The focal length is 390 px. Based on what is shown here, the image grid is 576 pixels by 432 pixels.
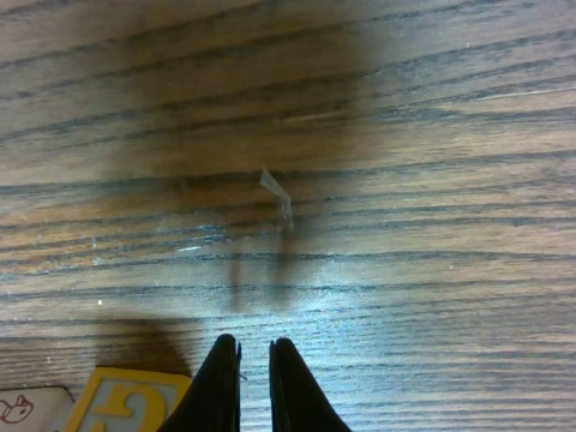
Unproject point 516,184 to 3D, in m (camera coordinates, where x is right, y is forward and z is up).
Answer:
(0.053, 0.092, 0.007)

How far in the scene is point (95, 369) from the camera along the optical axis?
0.373ft

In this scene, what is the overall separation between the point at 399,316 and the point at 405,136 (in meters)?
0.050

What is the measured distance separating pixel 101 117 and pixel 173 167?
19 mm

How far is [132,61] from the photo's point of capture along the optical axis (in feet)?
0.256

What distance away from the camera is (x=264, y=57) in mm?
79

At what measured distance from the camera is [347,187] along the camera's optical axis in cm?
9.1

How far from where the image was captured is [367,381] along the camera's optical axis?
0.119 metres

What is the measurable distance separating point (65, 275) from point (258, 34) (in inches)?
3.05

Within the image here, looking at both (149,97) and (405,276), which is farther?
(405,276)

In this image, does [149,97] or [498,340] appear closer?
[149,97]

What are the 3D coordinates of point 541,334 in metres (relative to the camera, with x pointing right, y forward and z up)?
(0.071, 0.112, -0.033)

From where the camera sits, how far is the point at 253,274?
10.1cm

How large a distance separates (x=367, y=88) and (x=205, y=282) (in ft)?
0.202

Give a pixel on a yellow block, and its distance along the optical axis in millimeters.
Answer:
(132,402), 106 millimeters

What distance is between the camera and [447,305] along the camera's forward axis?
107 millimetres

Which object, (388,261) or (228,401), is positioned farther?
(388,261)

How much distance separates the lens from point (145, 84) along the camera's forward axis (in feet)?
0.263
